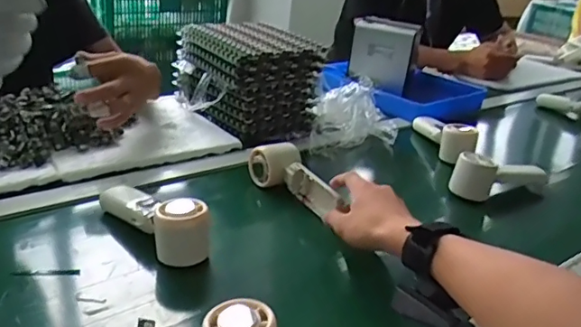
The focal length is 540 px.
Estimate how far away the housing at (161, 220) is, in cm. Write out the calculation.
Endpoints: (100, 206), (210, 227)
True size: about 12.3 cm
Apparent size = sqrt((210 - 100)^2 + (227 - 206)^2) = 112 px
Depth = focal length * true size / apparent size = 540 * 12.3 / 112 = 59.3 cm
